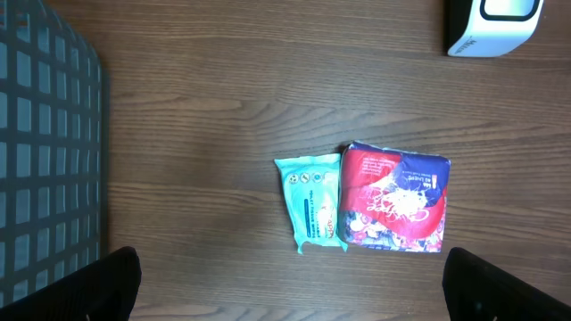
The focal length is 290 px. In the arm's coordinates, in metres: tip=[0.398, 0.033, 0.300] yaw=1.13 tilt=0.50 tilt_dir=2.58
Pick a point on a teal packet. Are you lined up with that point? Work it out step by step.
Teal packet: at (310, 173)
Where the gripper would land: (271, 194)
Error right in the image ~ 0.049 m
Error up in the image ~ 0.030 m
Image right, in the arm's axes = (cos(yaw), sin(yaw)) = (cos(1.13), sin(1.13)) = (0.427, 0.904)
Image up, in the arm's axes = (-sin(yaw), cos(yaw)) = (-0.904, 0.427)
Move = error right * image right + error up * image up = 0.049 * (0.427, 0.904) + 0.030 * (-0.904, 0.427) = (-0.006, 0.057) m
Goal = tip + move = (0.398, 0.033) + (-0.006, 0.057) = (0.392, 0.090) m
Length of the move = sqrt((-0.006)**2 + 0.057**2) = 0.057 m
Lined up (within 0.02 m)? 0.057 >= 0.02, so no
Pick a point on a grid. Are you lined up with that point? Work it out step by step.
Grid: at (50, 67)
Where the gripper would land: (271, 194)
Error right in the image ~ -0.203 m
Error up in the image ~ 0.122 m
Image right, in the arm's axes = (cos(yaw), sin(yaw)) = (cos(1.13), sin(1.13)) = (0.427, 0.904)
Image up, in the arm's axes = (-sin(yaw), cos(yaw)) = (-0.904, 0.427)
Move = error right * image right + error up * image up = -0.203 * (0.427, 0.904) + 0.122 * (-0.904, 0.427) = (-0.197, -0.131) m
Goal = tip + move = (0.398, 0.033) + (-0.197, -0.131) = (0.201, -0.098) m
Length of the move = sqrt((-0.197)**2 + (-0.131)**2) = 0.237 m
Lined up (within 0.02 m)? 0.237 >= 0.02, so no
